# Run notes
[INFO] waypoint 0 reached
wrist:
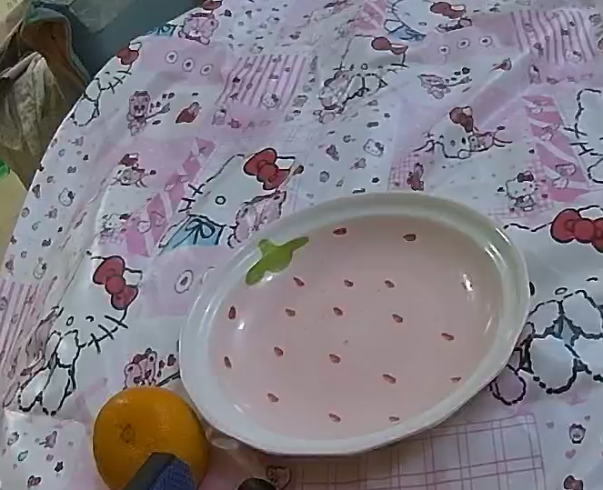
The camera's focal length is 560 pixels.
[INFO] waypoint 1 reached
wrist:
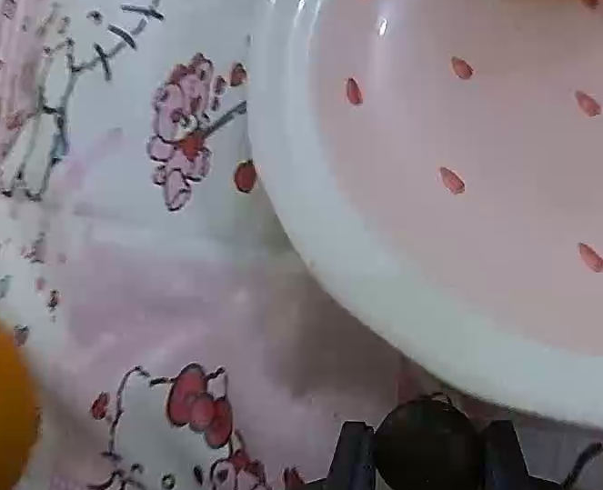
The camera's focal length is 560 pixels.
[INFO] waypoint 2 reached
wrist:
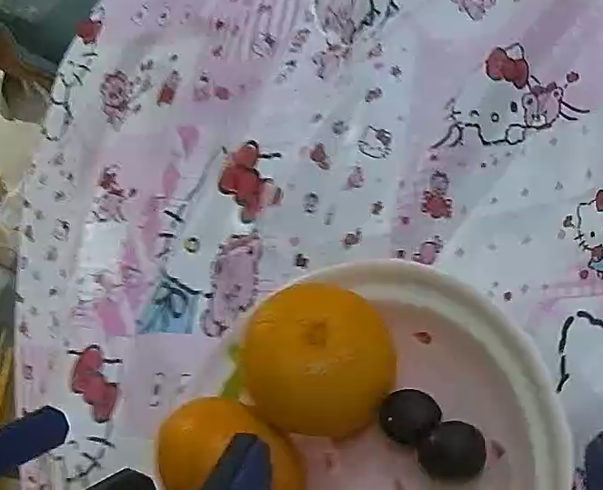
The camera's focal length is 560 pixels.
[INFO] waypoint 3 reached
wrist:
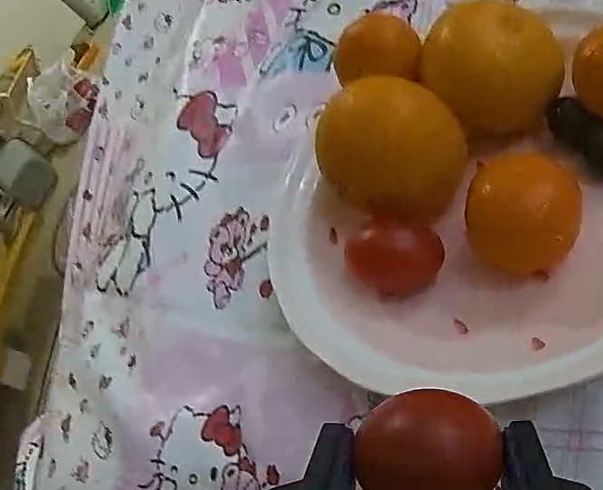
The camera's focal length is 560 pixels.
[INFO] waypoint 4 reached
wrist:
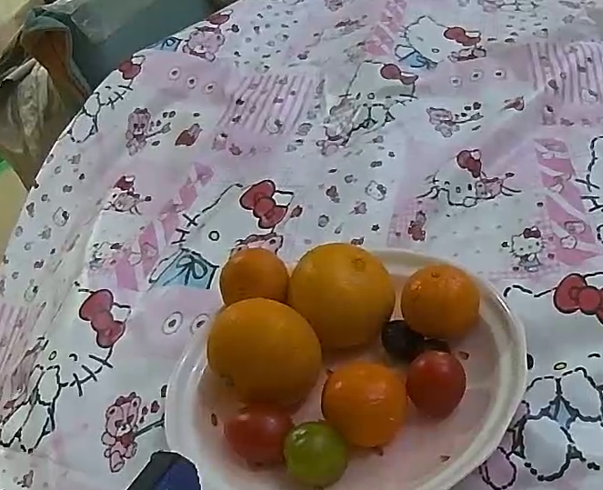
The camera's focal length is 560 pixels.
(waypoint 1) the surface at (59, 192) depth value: 19.1 cm.
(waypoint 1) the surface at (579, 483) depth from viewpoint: 10.9 cm.
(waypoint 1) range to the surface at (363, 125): 14.7 cm.
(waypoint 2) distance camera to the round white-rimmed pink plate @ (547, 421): 15.9 cm.
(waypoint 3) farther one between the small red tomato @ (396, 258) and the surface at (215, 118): The surface at (215, 118).
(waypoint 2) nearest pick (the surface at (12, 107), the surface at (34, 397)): The surface at (34, 397).
